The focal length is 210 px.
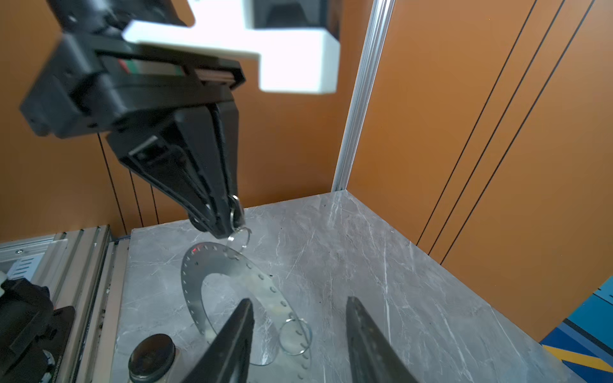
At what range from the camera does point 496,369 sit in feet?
1.240

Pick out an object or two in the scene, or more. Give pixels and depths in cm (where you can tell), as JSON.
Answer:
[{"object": "black-capped jar", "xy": [150, 355], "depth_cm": 23.7}, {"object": "keyring", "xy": [240, 239]}]

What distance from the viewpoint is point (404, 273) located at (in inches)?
21.10

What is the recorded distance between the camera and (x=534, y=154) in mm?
408

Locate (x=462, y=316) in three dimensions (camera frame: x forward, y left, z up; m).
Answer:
(0.457, -0.349, -0.261)

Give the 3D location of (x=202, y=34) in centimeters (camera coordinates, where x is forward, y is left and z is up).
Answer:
(8.7, 3.9, 5.7)

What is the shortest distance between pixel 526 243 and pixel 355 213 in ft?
1.326

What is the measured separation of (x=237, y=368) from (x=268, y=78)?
101 millimetres

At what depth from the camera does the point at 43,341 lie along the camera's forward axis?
317 millimetres

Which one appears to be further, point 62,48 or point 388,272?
point 388,272

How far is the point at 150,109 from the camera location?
92mm

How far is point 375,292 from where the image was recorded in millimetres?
475

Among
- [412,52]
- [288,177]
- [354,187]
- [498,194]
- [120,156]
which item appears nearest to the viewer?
[120,156]

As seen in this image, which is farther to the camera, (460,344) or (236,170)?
(460,344)

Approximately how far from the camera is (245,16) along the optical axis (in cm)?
8.1

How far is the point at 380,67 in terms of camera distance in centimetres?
67.3

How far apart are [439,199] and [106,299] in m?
0.769

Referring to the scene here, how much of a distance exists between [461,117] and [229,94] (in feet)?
1.866
